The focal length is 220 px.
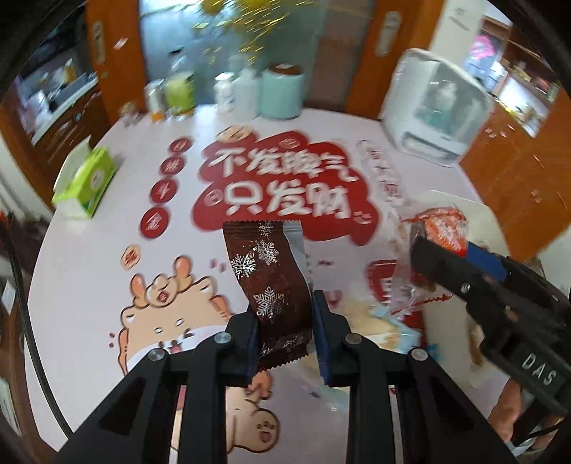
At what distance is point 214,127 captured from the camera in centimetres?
43.3

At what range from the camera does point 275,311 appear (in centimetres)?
9.8

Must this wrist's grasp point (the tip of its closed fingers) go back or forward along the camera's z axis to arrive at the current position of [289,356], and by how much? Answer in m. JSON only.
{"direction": "back", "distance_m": 0.027}

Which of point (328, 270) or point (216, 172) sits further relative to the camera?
point (216, 172)

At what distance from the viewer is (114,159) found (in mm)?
358

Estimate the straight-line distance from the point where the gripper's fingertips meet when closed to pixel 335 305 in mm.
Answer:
158

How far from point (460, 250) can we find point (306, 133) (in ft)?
1.41

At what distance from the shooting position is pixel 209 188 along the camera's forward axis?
1.119ft

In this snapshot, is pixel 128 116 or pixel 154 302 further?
pixel 128 116

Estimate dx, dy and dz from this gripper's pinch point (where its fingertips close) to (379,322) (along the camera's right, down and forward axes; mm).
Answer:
(116, 62, 104)

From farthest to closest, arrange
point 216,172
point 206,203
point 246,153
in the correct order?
point 246,153 → point 216,172 → point 206,203

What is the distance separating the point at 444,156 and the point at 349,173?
35.5cm

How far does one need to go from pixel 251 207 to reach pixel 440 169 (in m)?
0.55

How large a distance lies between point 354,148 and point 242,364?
1.621ft

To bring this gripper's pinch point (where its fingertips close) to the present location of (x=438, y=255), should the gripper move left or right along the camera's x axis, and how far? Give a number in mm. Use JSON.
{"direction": "right", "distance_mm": 83}

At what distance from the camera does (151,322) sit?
0.23 m

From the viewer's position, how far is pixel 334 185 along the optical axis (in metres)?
0.38

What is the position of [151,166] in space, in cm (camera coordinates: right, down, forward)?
(-25.9, -14.7, 35.4)

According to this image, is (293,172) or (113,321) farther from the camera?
(293,172)

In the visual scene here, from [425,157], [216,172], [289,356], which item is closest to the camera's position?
[289,356]

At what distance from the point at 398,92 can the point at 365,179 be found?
0.29m

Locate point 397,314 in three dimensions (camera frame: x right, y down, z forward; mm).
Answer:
(160, 103, 269)

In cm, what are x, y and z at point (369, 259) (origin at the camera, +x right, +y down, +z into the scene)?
(12.8, 2.6, 31.2)

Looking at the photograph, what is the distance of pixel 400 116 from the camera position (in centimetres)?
42.4

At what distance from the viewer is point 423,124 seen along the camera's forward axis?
15.36 inches

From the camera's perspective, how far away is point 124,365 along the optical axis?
0.19m
